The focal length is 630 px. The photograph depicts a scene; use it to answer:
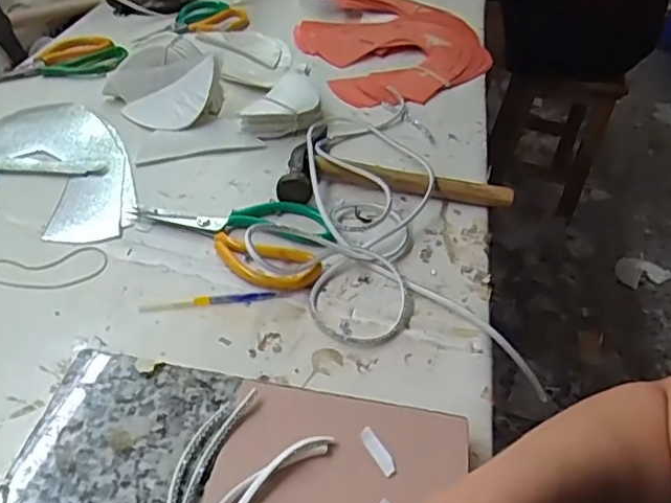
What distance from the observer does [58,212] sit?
0.595m

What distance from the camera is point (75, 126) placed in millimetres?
700

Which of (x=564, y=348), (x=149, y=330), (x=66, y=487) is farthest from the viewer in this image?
(x=564, y=348)

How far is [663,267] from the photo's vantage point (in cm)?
183.0

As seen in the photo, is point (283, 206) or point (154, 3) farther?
point (154, 3)

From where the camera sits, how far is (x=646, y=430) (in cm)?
34.5

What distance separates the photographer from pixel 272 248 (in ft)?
1.897

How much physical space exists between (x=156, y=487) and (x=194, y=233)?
26.3cm

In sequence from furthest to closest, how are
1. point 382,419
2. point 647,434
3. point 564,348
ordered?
1. point 564,348
2. point 382,419
3. point 647,434

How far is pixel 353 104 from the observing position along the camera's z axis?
817 millimetres

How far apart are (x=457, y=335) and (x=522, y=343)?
105.2 centimetres

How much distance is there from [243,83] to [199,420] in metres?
0.524

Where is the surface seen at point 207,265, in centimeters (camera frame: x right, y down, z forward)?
(-11.4, 1.2, 56.3)

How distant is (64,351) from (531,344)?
1234 mm

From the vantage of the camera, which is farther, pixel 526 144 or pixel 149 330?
pixel 526 144

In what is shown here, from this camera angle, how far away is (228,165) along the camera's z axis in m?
0.682

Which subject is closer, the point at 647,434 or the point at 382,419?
the point at 647,434

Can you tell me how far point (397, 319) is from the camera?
53.4cm

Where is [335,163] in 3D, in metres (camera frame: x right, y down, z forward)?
(0.000, -0.093, 0.665)

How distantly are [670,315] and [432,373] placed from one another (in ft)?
4.639

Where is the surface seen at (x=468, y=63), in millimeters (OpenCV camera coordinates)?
(195, -276, 921)

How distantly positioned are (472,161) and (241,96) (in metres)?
0.304

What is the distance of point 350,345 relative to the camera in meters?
0.510
